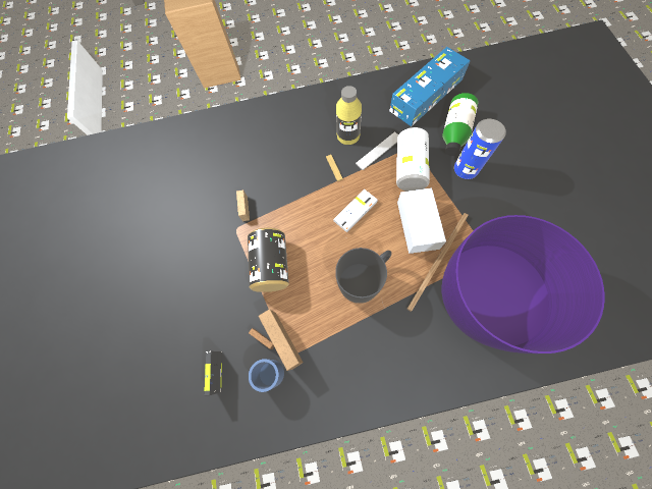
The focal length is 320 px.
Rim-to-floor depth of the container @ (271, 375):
0.054 meters
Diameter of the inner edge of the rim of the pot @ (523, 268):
0.213 meters
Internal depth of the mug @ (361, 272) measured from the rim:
0.083 meters
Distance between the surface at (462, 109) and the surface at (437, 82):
0.092 meters
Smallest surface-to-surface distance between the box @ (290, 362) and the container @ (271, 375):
0.012 meters
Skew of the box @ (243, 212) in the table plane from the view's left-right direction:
80 deg
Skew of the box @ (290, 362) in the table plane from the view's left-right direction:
59 deg
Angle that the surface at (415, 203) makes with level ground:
0 deg
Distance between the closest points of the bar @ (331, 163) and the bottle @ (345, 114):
0.042 meters
